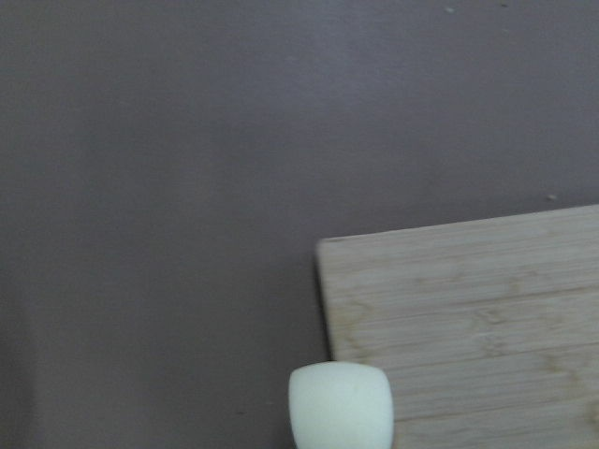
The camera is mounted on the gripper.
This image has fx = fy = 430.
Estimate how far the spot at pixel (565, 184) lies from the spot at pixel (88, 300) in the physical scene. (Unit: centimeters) 25.9cm.
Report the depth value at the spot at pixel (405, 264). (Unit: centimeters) 21.0cm.
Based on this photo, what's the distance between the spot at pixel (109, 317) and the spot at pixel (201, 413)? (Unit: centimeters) 6.8cm.
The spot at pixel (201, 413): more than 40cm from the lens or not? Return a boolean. False
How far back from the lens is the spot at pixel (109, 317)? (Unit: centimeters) 22.3cm.
